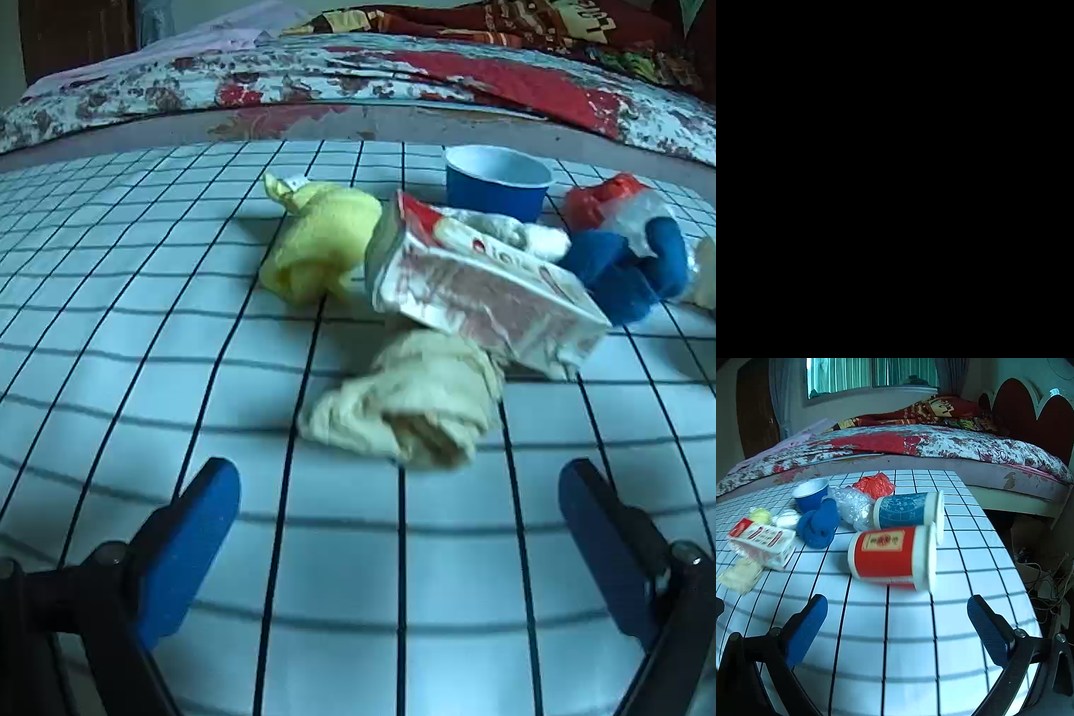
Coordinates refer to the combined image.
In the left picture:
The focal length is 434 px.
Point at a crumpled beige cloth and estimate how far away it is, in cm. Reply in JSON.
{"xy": [408, 409], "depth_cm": 14.1}
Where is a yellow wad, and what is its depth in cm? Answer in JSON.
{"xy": [322, 239], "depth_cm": 22.4}
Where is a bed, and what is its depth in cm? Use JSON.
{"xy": [408, 69], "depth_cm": 46.7}
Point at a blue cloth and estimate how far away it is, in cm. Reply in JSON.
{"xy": [627, 267], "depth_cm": 20.9}
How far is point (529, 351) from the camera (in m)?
0.186
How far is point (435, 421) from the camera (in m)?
0.146
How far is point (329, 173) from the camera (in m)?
0.380
